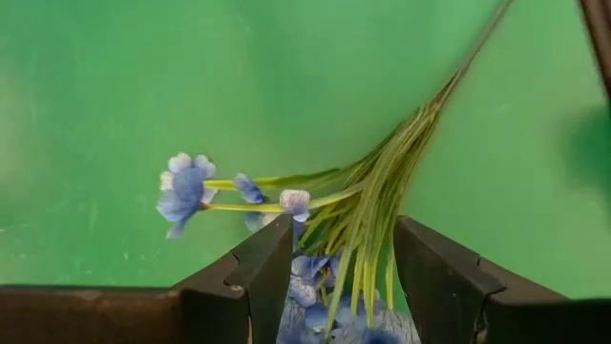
- Which way is the stems at (x=368, y=238) from the fingertips, left or right, and how far? In inches, please.
- Right by 1.1 inches
- how far do I still have to push forward to be even with the stems at (x=368, y=238)
In inches, please.
- Around 2.8 inches
- In the gripper's frame of reference, is the stems at (x=368, y=238) up or down from the jaws' axis, and how much? In inches, please.
- Down by 1.9 inches
